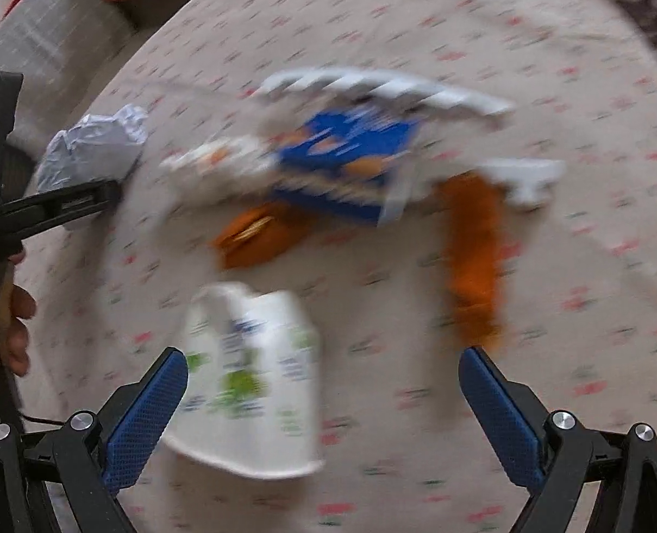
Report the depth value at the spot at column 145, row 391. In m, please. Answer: 0.081 metres or so.
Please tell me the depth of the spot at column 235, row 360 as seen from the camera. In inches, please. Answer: It's roughly 5.2 inches from the lens.
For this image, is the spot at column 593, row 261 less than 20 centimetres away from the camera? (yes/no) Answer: Yes
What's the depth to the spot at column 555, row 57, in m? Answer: About 0.162 metres.
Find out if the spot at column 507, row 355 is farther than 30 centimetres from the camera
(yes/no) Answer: No
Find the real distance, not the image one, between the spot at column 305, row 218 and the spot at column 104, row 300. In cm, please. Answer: Estimated: 17.1 centimetres.
